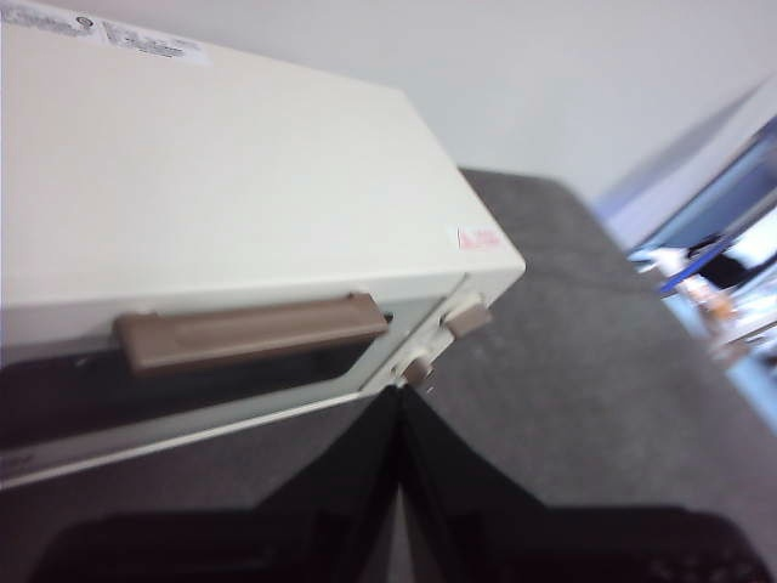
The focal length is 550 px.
For the TCP to reach the oven @ (231, 207), what translation is needed in the TCP frame? (in meters) No need to be exact. Answer in a sentence. The TCP reaches the oven @ (231, 207) after a tool-frame translation of 0.09 m to the left, 0.01 m up and 0.18 m forward.
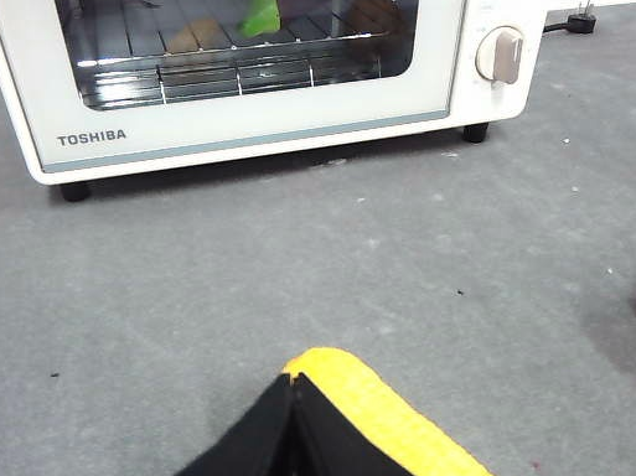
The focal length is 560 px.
For the TCP to reach the corn @ (394, 425), what translation is needed in the TCP frame? (in meters) No need to be exact. Answer in a sentence. The TCP reaches the corn @ (394, 425) after a tool-frame translation of 0.03 m to the right, 0.04 m down and 0.05 m forward.
